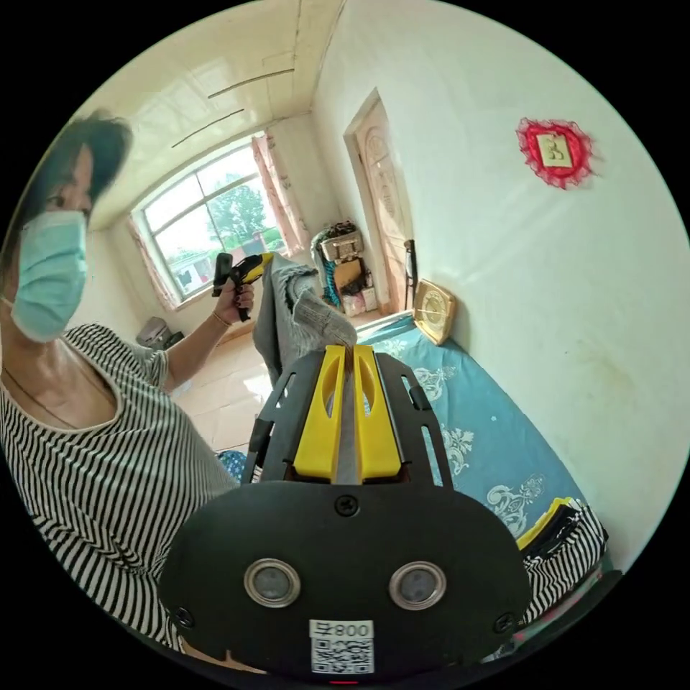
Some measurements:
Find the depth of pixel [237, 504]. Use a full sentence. As far as I can tell, pixel [237, 504] is 4.2cm from the camera.
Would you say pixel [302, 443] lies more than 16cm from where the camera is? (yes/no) No
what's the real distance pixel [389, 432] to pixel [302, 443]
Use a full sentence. Pixel [389, 432] and pixel [302, 443] are 3.2cm apart.
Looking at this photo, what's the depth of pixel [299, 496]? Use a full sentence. The distance from the camera to pixel [299, 496] comes out to 4.6cm.
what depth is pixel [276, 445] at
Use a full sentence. The z-distance from the camera to pixel [276, 445] is 6.4cm.
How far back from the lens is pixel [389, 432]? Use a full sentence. Pixel [389, 432] has a depth from the camera of 7.0cm.
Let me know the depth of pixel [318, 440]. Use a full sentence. Pixel [318, 440] sits 6.7cm from the camera.
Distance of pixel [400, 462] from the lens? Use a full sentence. From where the picture was taken, pixel [400, 462] is about 6.1cm away.
